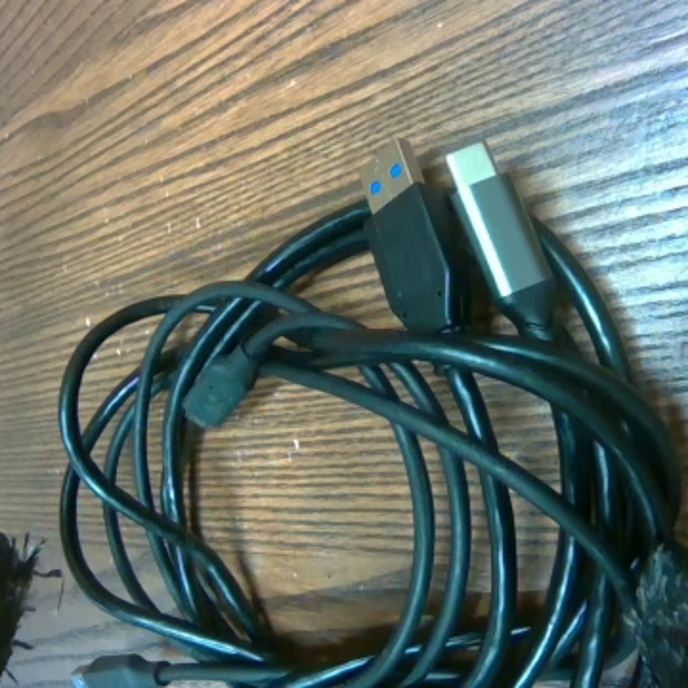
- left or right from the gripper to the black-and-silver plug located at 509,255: right
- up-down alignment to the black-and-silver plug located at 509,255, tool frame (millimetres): 40 up
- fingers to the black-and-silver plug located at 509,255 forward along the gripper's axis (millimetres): 31
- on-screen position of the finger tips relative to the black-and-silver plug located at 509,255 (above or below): below
